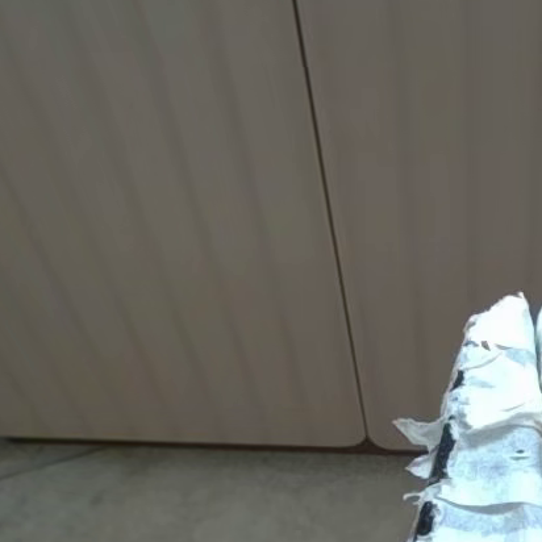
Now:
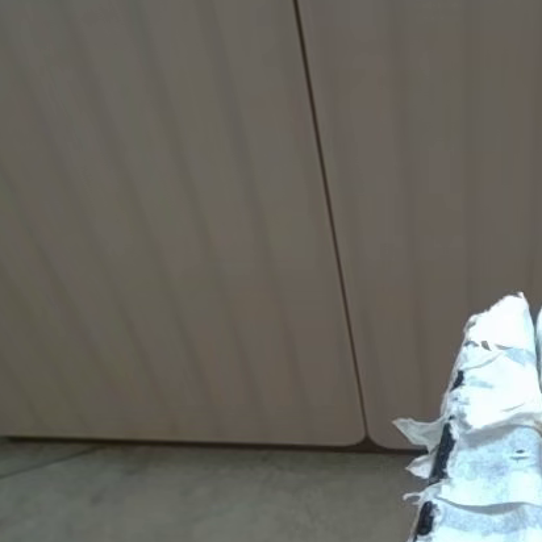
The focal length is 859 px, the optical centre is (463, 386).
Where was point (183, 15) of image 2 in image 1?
[184, 17]
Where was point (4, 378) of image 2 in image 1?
[4, 379]
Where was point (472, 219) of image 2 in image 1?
[472, 220]
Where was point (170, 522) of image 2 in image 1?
[170, 524]
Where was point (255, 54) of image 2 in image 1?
[256, 56]
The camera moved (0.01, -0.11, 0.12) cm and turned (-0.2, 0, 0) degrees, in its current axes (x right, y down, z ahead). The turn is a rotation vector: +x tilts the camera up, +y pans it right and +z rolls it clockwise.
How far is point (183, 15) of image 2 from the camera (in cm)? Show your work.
Same point in image 1: (184, 17)
Lens distortion: small
With the camera's turn undone = (184, 17) rotated by (0.2, 0, 0) degrees = (184, 13)
Parallax in y = 13 - 15 = -2 px, too small to triangulate
Depth by eye: about 52.1 cm
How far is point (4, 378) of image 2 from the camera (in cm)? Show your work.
Same point in image 1: (4, 379)
Lens distortion: small
With the camera's turn undone = (4, 379) rotated by (0.2, 0, 0) degrees = (4, 376)
Parallax in y = 376 - 378 = -2 px, too small to triangulate
Depth by eye: about 81.6 cm
